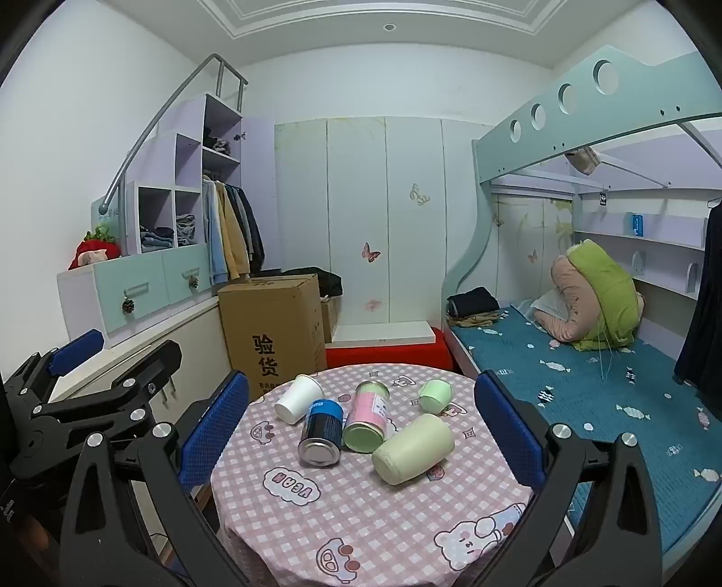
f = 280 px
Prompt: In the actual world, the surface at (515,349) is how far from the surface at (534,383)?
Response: 1.1ft

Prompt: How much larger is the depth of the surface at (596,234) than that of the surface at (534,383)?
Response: 1.5ft

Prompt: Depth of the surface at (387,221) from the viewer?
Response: 5.9ft

